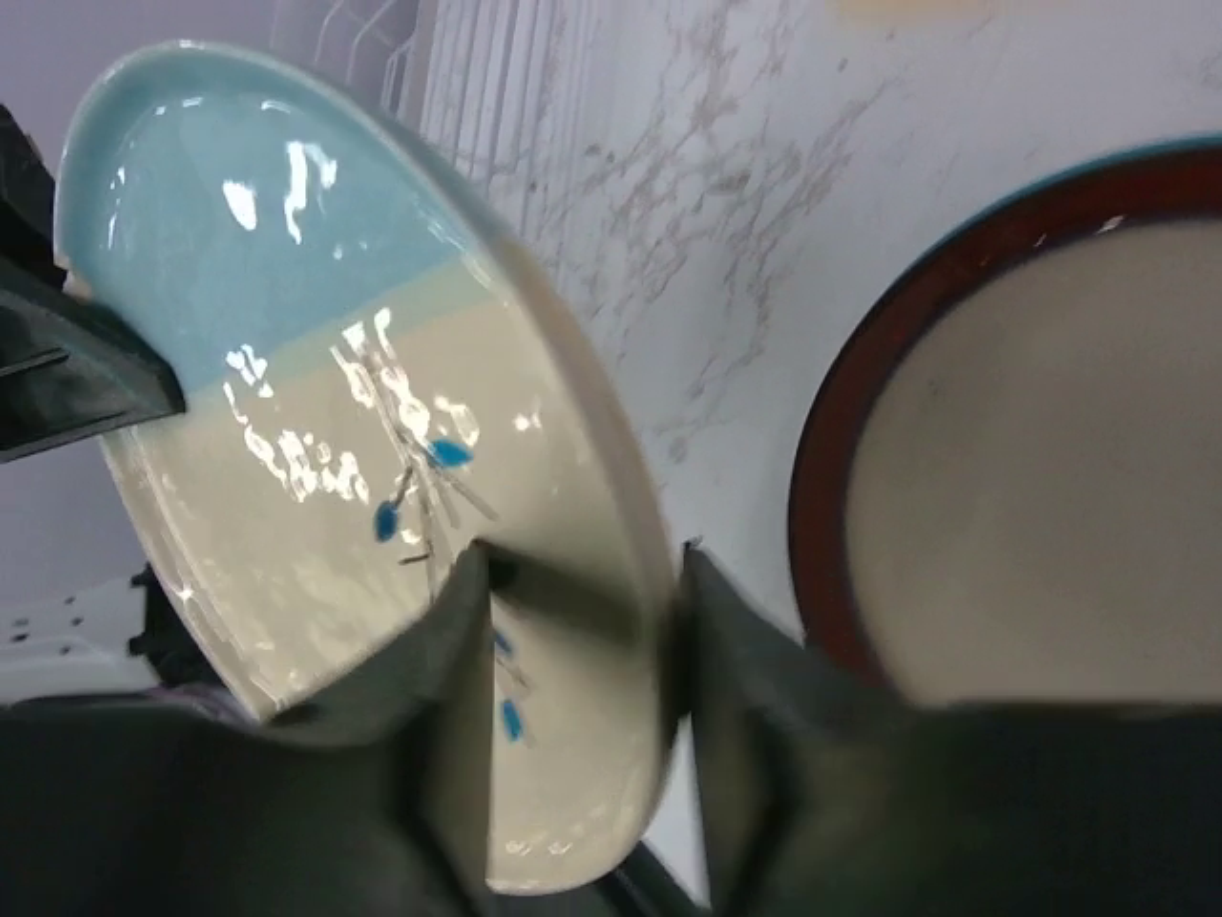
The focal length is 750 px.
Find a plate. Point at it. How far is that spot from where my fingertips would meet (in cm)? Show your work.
Where the fingertips would meet: at (598, 564), depth ≈ 14.9 cm
Plate: at (401, 400), depth ≈ 14.1 cm
Ahead = object depth - fingertip depth = 14.1 - 14.9 = -0.8 cm
Right of the fingertips ≈ -3.7 cm
Down from the fingertips ≈ -3.2 cm
Straight-line distance = sqrt(ahead^2 + right^2 + down^2) = sqrt((-0.8)^2 + (-3.7)^2 + (-3.2)^2) = 5.0 cm
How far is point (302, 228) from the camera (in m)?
0.139
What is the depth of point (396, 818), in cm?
5.4
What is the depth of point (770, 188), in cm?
35.0
